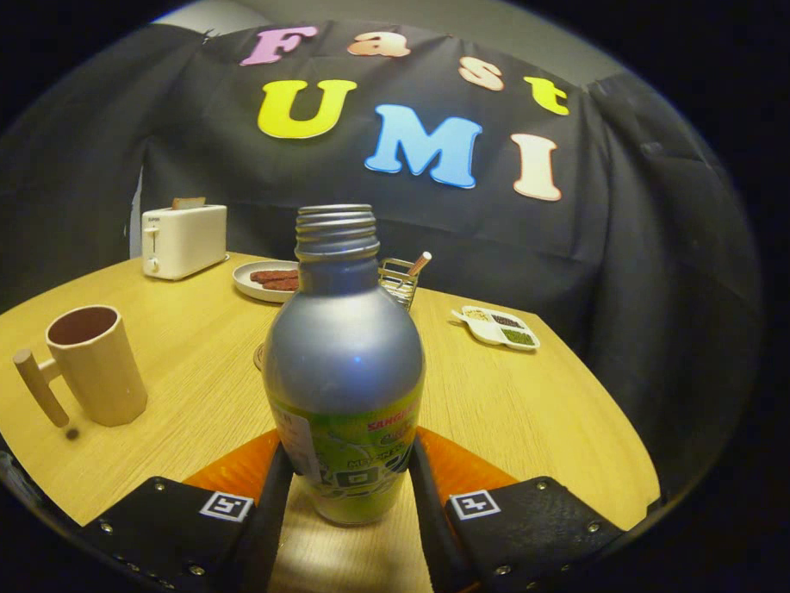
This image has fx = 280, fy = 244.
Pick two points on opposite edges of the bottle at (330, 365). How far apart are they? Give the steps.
Real span ≈ 5.5 cm
Opposite edges: (264, 365), (424, 365)
Span in pixels = 424 − 264 = 160 px
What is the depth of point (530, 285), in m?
0.698
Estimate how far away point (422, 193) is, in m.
0.690
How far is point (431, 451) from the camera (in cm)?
11.4
